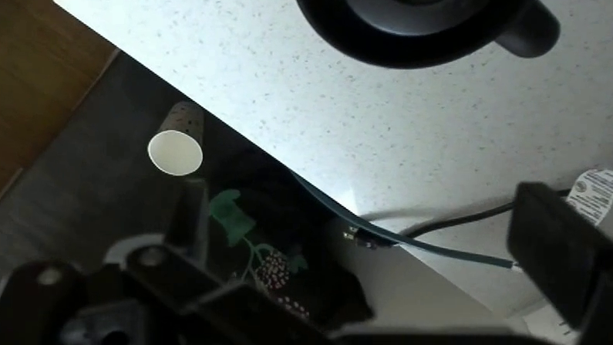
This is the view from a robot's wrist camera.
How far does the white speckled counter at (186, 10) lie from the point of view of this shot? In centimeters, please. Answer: 46.4
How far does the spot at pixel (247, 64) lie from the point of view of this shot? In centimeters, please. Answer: 50.1
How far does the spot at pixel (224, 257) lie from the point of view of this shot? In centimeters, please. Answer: 101.2
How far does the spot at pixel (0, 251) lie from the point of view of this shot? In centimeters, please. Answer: 116.4
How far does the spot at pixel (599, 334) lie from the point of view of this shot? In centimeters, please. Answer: 9.3
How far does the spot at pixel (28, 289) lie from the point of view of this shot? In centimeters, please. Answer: 10.0
